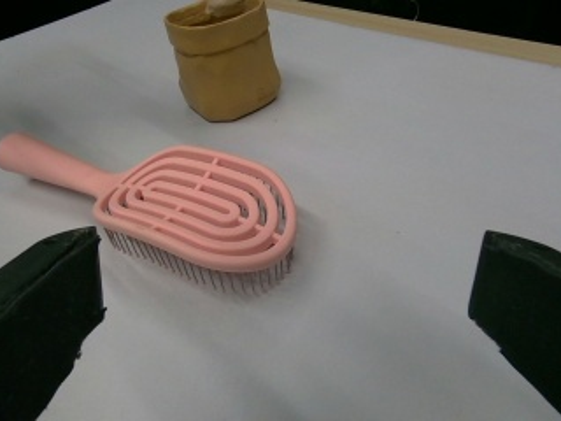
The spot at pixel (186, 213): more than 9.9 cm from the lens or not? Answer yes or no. Yes.
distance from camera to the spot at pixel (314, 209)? 23.6 cm, roughly.
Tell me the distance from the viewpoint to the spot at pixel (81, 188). It's 23.0 cm away.
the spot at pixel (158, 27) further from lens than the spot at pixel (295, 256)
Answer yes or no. Yes.
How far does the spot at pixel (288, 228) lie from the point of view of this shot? 19.0 cm or so.
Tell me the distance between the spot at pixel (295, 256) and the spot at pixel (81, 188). Best guess: 14.0 cm.
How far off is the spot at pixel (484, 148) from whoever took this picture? 26.7 cm.
